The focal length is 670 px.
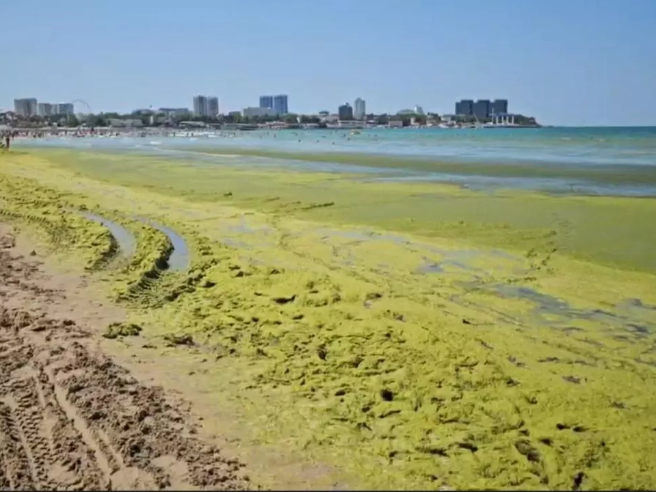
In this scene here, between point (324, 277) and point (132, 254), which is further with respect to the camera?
point (132, 254)

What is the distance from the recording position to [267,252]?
36.8 ft

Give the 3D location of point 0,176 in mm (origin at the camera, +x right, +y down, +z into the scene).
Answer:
(-13150, -2803, 26174)

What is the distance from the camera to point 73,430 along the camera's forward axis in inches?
177

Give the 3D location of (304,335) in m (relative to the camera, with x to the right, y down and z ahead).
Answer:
(-0.24, 0.91, 6.83)

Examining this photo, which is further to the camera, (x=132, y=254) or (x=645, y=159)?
(x=645, y=159)

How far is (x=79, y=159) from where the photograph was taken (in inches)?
1699

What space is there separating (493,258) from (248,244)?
4.22m

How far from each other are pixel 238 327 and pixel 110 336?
1325 millimetres

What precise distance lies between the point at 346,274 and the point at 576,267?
3466mm

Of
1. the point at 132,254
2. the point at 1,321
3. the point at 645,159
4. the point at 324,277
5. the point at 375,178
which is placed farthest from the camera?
the point at 645,159

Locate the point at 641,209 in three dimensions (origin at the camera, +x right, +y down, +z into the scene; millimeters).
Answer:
(7409, -860, 16304)

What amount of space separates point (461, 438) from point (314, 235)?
849 centimetres

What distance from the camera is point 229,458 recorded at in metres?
4.29

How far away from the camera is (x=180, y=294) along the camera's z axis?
8.43 m

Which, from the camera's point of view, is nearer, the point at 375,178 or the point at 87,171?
the point at 375,178

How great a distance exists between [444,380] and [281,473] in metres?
2.04

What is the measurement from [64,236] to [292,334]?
7.08 m

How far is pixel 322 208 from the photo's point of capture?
55.5 feet

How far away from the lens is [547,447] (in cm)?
460

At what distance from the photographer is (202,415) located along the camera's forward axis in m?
4.91

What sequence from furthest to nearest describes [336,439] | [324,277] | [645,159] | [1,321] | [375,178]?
[645,159]
[375,178]
[324,277]
[1,321]
[336,439]

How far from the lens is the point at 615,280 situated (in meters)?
9.44
